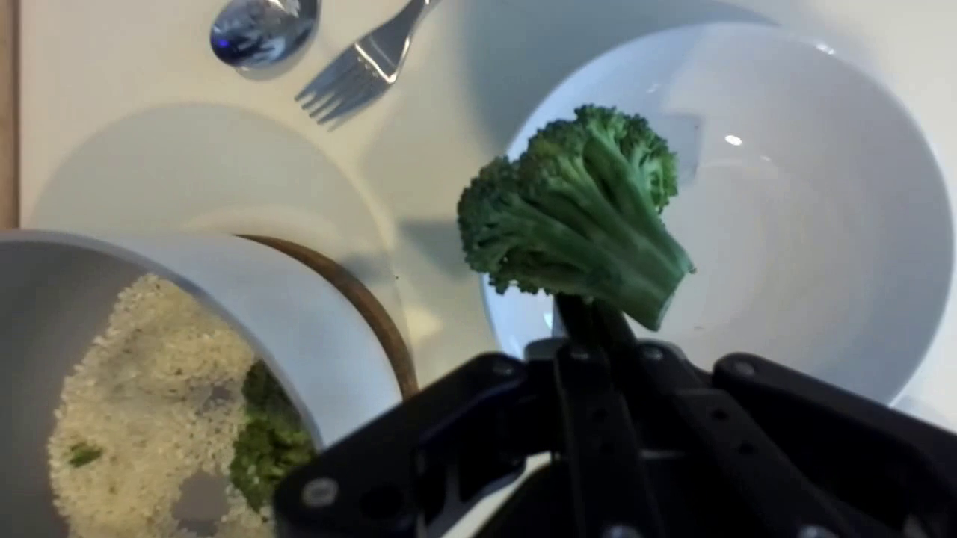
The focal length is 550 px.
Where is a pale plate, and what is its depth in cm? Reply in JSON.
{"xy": [809, 214], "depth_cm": 25.1}
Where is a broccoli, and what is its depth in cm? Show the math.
Location: (563, 232)
Endpoints: (562, 293), (607, 108)
Apparent span = √((607 − 562)² + (293 − 108)²) = 190 px
Physical span ≈ 5.7 cm
Depth = focal length × physical span / apparent span = 550 × 5.7 / 190 = 16.5 cm
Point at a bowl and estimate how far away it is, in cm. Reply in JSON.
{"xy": [300, 323], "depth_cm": 18.7}
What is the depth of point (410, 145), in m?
0.269
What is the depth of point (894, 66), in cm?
24.8
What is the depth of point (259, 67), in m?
0.267
